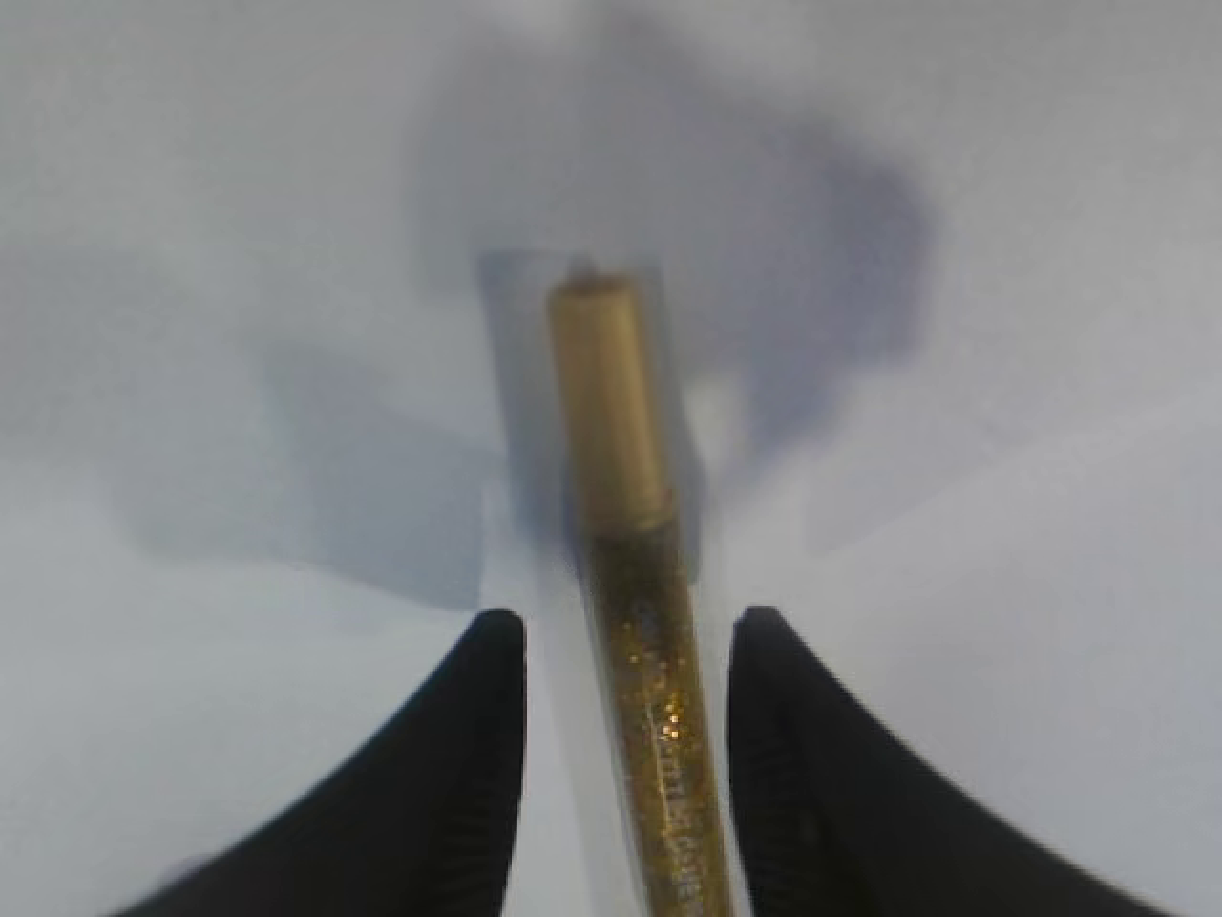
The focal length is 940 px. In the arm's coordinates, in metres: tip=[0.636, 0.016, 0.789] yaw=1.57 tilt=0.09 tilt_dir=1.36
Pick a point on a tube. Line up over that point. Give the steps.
Tube: pixel (640, 633)
Going straight down, the gripper lands at: (624, 640)
Gap right in the picture ~ 0.002 m
Gap up in the picture ~ 0.002 m
Picture right, in the arm's axes = (cos(yaw), sin(yaw)) = (cos(1.57), sin(1.57)) = (0.001, 1.000)
Picture up, in the arm's axes = (-sin(yaw), cos(yaw)) = (-1.000, 0.001)
Move = gap right * picture right + gap up * picture up = 0.002 * (0.001, 1.000) + 0.002 * (-1.000, 0.001) = (-0.002, 0.002) m
Goal = tip + move = (0.636, 0.016) + (-0.002, 0.002) = (0.634, 0.018) m
Distance to move = sqrt((-0.002)**2 + 0.002**2) = 0.003 m
Lined up to begin with (within 0.02 m)? 0.003 < 0.02, so yes
